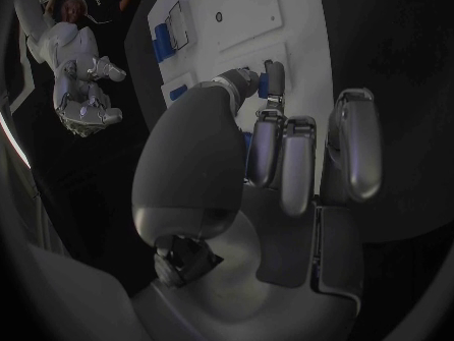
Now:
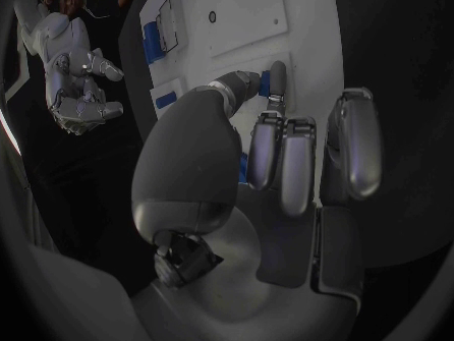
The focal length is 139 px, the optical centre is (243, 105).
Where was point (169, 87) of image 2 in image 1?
[180, 81]
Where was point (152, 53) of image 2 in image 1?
[163, 52]
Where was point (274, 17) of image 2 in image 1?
[271, 15]
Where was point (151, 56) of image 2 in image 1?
[162, 55]
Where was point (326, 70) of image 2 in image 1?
[315, 56]
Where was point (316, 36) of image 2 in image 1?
[306, 28]
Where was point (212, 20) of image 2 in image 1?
[218, 20]
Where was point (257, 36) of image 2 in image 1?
[257, 31]
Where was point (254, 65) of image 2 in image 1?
[256, 56]
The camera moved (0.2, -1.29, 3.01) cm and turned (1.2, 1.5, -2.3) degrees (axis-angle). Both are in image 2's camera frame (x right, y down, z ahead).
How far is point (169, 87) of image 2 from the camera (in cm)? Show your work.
Same point in image 1: (180, 81)
Lens distortion: too large to triangulate
Depth ≈ 24.6 cm
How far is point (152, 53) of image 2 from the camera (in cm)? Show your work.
Same point in image 1: (163, 52)
Lens distortion: too large to triangulate
Depth ≈ 22.7 cm
